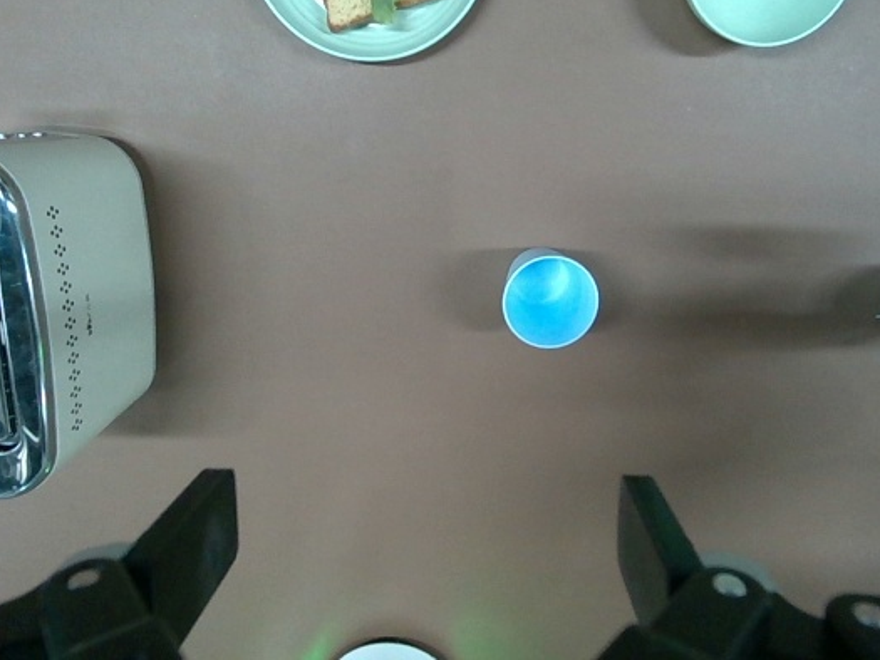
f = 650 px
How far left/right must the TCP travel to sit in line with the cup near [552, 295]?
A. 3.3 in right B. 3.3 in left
A
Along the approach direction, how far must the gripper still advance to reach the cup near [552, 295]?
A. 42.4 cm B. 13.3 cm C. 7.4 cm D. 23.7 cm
A
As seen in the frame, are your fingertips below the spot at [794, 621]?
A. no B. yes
A
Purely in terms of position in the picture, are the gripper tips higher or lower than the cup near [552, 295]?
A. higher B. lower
B
